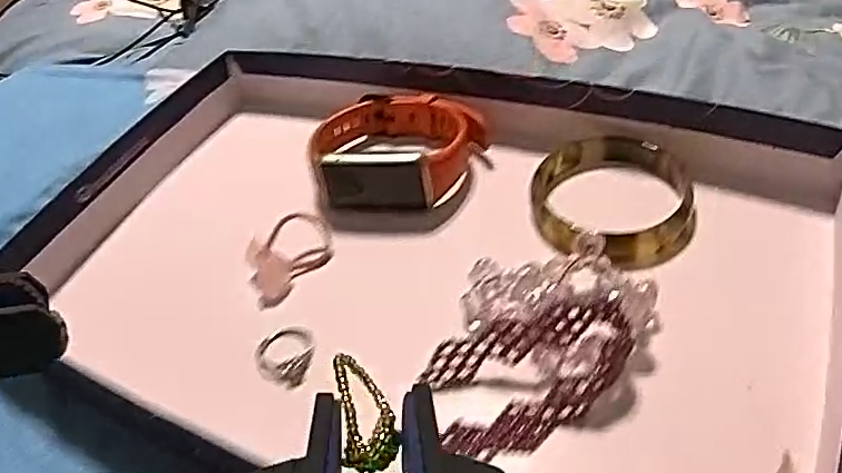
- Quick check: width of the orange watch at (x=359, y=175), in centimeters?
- 6.8 cm.
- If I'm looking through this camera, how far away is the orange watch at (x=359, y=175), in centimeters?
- 25.6 cm.
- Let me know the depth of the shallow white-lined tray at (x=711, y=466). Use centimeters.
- 16.3 cm.
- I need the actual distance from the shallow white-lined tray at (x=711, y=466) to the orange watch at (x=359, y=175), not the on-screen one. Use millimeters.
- 160 mm.
